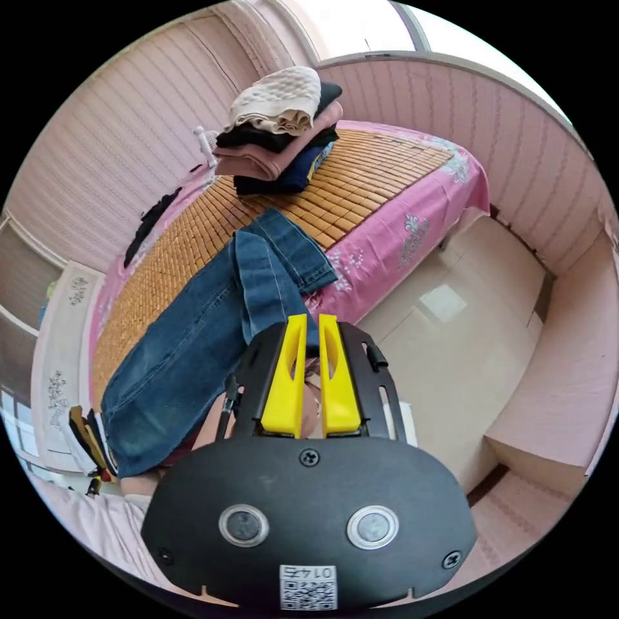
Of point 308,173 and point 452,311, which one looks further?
point 452,311

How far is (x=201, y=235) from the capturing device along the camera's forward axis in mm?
455

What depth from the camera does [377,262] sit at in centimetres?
29.0

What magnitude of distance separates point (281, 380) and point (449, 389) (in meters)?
0.746

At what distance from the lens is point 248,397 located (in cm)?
6.6

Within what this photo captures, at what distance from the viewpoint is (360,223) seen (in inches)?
11.14

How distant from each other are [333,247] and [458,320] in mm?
666

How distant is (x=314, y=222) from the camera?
316mm

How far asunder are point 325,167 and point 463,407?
92.2cm

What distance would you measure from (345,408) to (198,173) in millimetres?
1552

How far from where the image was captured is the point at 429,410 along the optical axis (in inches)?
20.88

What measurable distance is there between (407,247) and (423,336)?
46.2cm

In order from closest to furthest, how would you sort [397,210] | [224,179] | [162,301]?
1. [397,210]
2. [162,301]
3. [224,179]

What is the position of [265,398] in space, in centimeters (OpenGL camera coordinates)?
(-1.8, -3.3, -6.6)

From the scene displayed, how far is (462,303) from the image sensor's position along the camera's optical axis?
24.23 inches

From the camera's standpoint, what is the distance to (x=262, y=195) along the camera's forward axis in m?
0.410

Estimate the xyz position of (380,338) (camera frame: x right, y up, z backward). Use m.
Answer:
(0.275, -0.091, -0.682)

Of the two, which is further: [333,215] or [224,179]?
[224,179]

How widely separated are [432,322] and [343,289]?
0.562m

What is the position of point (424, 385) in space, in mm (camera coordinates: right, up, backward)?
(423, -261, -568)

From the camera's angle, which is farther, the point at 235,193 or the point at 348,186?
the point at 235,193

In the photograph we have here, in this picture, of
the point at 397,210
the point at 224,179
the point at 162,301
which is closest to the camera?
the point at 397,210

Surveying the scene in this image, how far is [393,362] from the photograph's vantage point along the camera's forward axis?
25.05 inches
